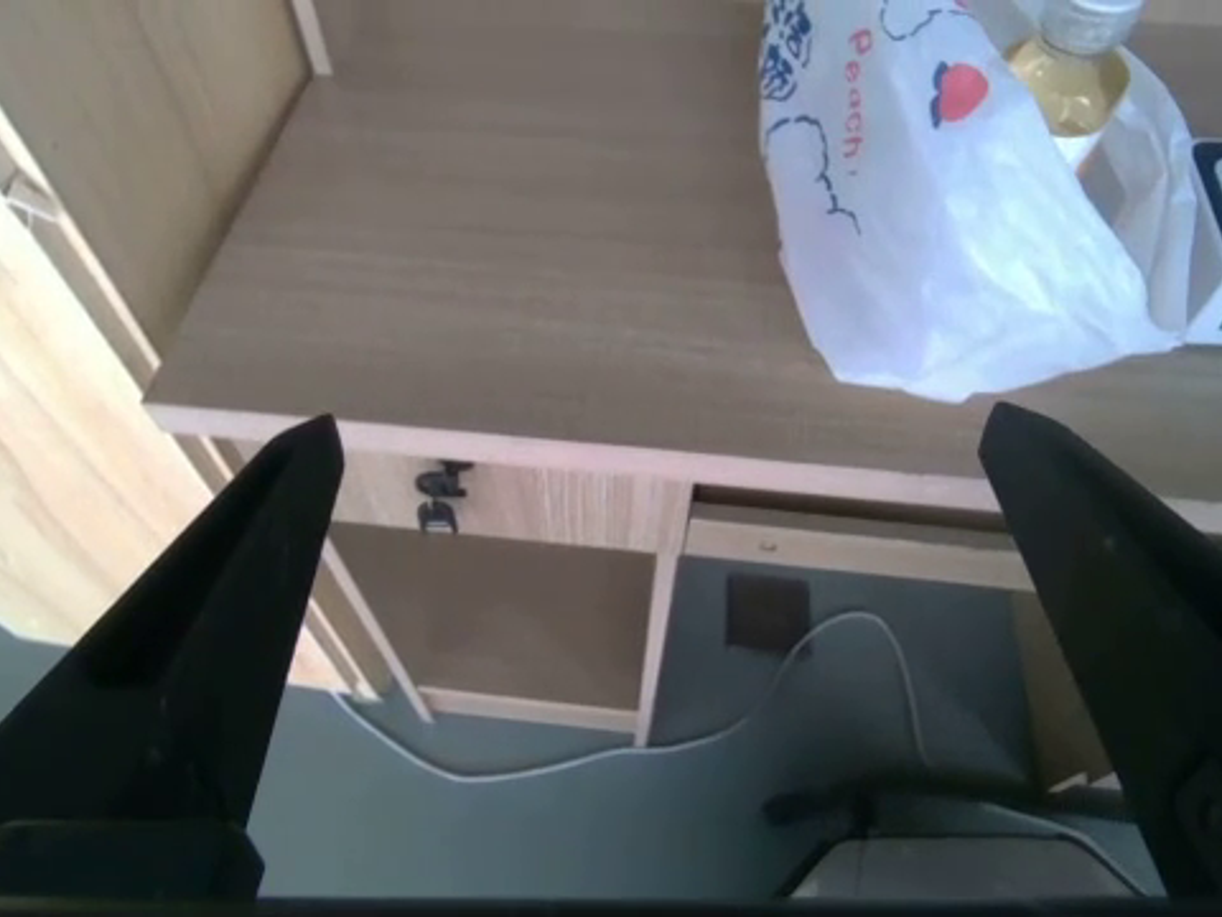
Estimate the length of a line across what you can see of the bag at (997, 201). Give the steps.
Real span ≈ 21.9 cm
Opposite edges: (775, 201), (1195, 201)
Span in pixels = 1195 - 775 = 420 px
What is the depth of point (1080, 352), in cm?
42.1
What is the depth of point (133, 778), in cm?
7.5
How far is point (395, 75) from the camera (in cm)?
65.7
